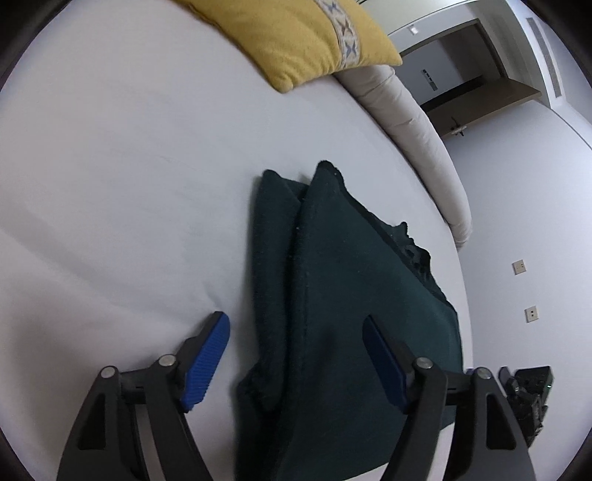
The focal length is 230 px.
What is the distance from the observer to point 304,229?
0.151 metres

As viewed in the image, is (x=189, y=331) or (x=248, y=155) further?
(x=248, y=155)

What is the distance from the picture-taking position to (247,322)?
0.381 feet

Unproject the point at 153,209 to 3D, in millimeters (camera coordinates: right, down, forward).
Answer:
(-73, -23, 98)

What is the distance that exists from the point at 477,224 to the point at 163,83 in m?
1.918

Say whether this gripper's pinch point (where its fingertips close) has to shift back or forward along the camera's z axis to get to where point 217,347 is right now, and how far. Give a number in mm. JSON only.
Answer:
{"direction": "back", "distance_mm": 41}

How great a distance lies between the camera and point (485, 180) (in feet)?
4.383

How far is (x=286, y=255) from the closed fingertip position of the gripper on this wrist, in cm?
3.6

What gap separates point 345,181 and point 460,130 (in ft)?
6.961

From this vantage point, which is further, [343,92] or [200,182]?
[343,92]

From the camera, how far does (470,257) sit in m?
1.288

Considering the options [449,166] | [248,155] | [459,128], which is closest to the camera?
[248,155]

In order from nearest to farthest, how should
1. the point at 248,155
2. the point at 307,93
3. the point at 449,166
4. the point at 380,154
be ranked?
the point at 248,155
the point at 307,93
the point at 380,154
the point at 449,166

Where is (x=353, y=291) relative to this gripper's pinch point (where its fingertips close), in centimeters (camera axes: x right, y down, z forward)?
(4.3, -0.7, 3.6)

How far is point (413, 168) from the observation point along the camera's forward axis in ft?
2.152

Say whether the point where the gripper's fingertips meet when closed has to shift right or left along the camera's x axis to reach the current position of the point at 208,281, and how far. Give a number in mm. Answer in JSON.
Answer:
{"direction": "left", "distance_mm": 45}

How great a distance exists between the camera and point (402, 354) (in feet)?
0.253

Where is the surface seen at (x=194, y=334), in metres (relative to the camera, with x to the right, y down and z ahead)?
(-0.048, 0.038, 0.094)

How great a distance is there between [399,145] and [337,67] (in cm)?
39.0

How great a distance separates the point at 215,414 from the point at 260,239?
101 millimetres

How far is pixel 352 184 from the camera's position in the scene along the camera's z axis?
266 millimetres

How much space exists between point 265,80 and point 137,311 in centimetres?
28.5

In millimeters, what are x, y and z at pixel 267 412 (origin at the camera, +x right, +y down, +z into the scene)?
(-15, 82, 96)

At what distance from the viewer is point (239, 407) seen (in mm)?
94

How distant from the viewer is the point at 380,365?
0.085 metres

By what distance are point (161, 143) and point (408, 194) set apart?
1.597ft
